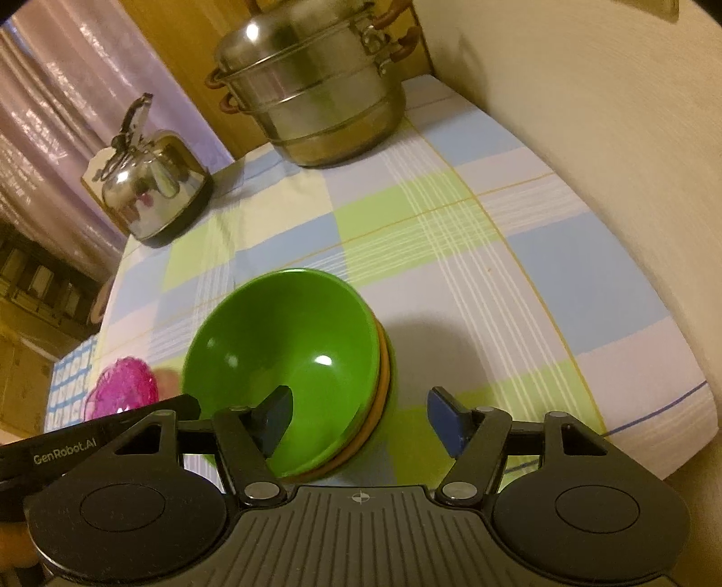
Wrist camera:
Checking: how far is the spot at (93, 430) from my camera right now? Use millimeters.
approx. 123 mm

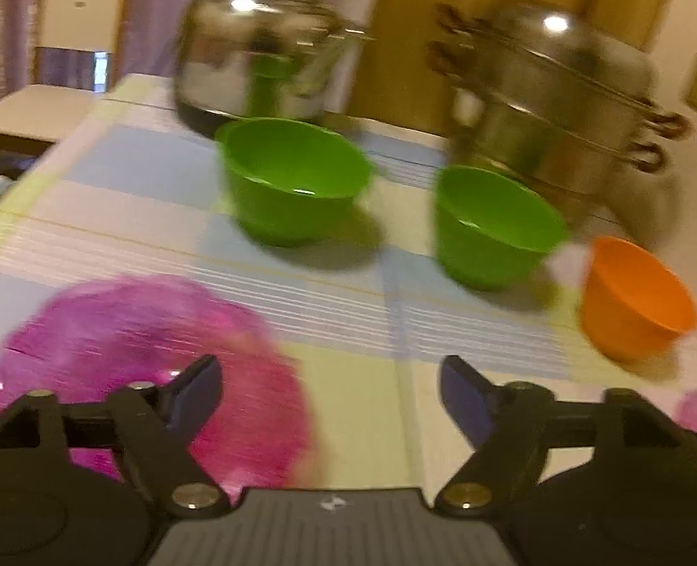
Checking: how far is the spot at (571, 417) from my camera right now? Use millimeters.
approx. 87 mm

